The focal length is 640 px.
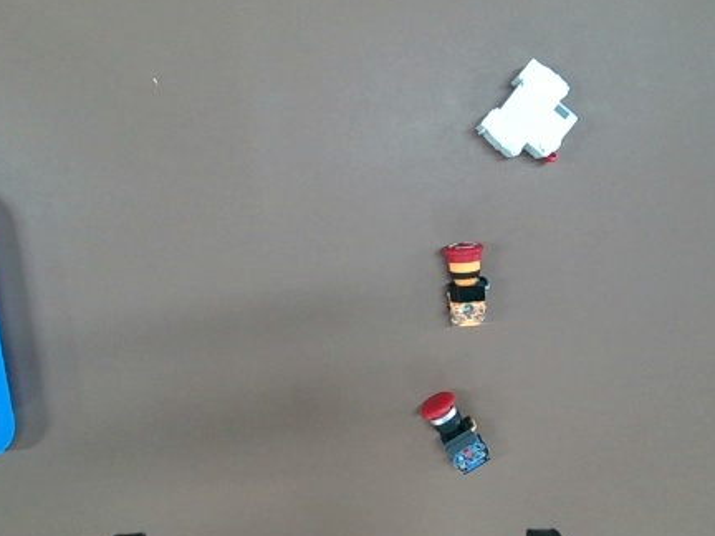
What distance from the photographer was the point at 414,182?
0.62 metres

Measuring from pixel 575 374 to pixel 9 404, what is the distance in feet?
1.85

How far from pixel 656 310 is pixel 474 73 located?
29.3 centimetres

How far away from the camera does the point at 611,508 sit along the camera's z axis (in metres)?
0.65

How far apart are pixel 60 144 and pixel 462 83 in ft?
1.27

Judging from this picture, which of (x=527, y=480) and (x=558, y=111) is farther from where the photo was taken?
(x=527, y=480)

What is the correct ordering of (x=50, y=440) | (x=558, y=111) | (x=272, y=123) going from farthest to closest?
(x=50, y=440)
(x=272, y=123)
(x=558, y=111)

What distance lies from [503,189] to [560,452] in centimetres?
27.7

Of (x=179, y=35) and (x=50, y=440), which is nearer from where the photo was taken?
(x=179, y=35)

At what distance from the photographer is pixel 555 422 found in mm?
643

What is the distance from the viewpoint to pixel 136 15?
613mm

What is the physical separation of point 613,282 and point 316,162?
1.026 ft

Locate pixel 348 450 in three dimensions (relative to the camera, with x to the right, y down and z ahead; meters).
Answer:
(-0.009, 0.190, 0.653)

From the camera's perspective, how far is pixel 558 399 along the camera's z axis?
640 millimetres

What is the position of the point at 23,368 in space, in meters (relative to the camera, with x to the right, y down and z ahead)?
(-0.340, 0.103, 0.656)

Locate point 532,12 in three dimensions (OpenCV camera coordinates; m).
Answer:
(0.162, -0.235, 0.599)

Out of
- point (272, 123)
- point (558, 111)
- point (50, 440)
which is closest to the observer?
point (558, 111)

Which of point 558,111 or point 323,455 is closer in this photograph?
point 558,111

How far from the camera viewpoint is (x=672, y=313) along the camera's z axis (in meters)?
0.63

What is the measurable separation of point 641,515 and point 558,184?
0.36 m

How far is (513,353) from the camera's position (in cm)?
63.6

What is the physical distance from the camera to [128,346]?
2.128ft

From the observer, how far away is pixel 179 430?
0.66 meters
